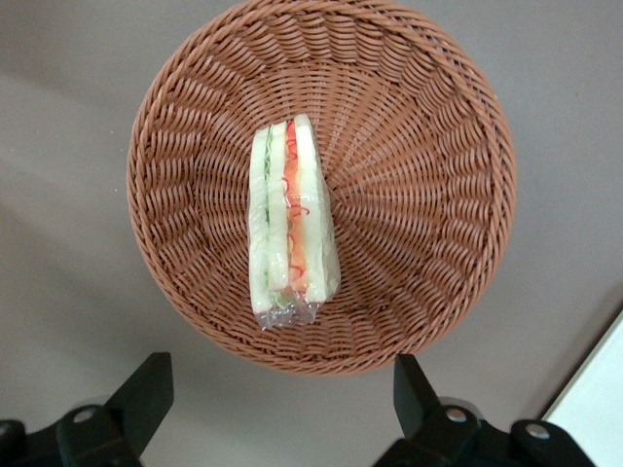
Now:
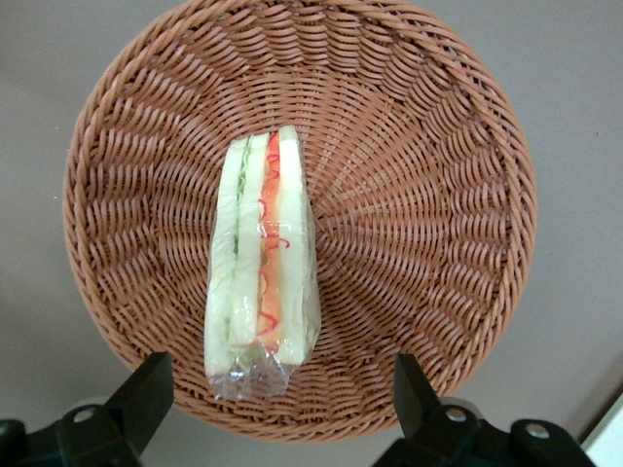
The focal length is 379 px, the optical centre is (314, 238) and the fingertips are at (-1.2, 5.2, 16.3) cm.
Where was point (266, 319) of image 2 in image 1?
[295, 269]
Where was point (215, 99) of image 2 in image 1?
[239, 96]
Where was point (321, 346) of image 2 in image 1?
[344, 298]
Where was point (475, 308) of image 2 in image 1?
[470, 256]
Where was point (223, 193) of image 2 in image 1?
[253, 175]
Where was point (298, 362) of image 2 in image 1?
[321, 300]
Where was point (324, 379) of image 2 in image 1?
[348, 325]
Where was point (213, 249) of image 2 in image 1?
[250, 220]
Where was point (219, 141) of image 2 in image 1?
[245, 131]
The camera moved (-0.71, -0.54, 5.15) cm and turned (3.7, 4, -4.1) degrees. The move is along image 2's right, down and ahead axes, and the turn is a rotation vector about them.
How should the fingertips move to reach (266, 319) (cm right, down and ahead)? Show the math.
Match in image 1: (295, 269)
Lens distortion: small
With the camera's turn undone = (295, 269) rotated by (-3.7, -4, 4.1) degrees = (265, 292)
Shift in y = 292 - 319 = -27 px
Pixels from centre = 292 - 238 = 54 px
Depth = (focal length * move down - pixels from centre * move ahead) / shift = (379 * (-0.54) - 54 * 5.15) / (-27) = (-204.66 - 278.1) / (-27) = -482.76 / (-27) = 17.9 cm
Right of the camera = (x - centre x) * depth / focal length = (266 - 314) * 17.9 / 379 = -2.3 cm
Down from the camera = (y - centre y) * depth / focal length = (319 - 238) * 17.9 / 379 = 3.8 cm
Offset = (right, down, depth) - fingertips = (-2.3, 3.8, 17.9) - (-1.2, 5.2, 16.3) = (-1.1, -1.4, 1.6) cm
Between the fingers? no
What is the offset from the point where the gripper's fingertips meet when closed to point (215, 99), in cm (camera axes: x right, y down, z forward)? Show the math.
Match in image 1: (239, 96)
Lens distortion: small
With the camera's turn undone = (239, 96) rotated by (-3.7, -4, 4.1) degrees = (223, 115)
Shift in y = 115 - 99 = 16 px
Pixels from centre = 115 - 238 = -123 px
Depth = (focal length * move down - pixels from centre * move ahead) / shift = (379 * (-0.54) - (-123) * 5.15) / 16 = (-204.66 - (-633.45)) / 16 = 428.79 / 16 = 26.8 cm
Right of the camera = (x - centre x) * depth / focal length = (215 - 314) * 26.8 / 379 = -7.0 cm
Down from the camera = (y - centre y) * depth / focal length = (99 - 238) * 26.8 / 379 = -9.8 cm
Offset = (right, down, depth) - fingertips = (-7.0, -9.8, 26.8) - (-1.2, 5.2, 16.3) = (-5.8, -15.0, 10.5) cm
Between the fingers? no
